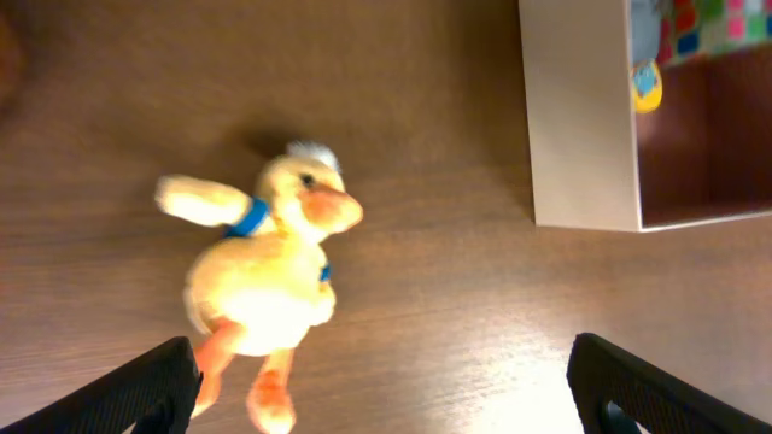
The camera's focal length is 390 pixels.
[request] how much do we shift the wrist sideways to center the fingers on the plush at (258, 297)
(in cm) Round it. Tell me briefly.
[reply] Something like 6 centimeters to the left.
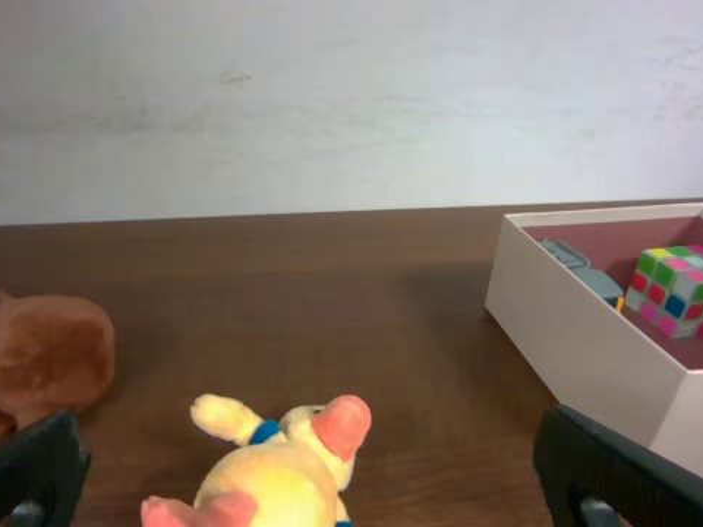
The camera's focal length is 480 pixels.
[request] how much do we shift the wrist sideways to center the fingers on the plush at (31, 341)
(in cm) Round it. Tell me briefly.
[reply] Something like 17 centimeters to the left.
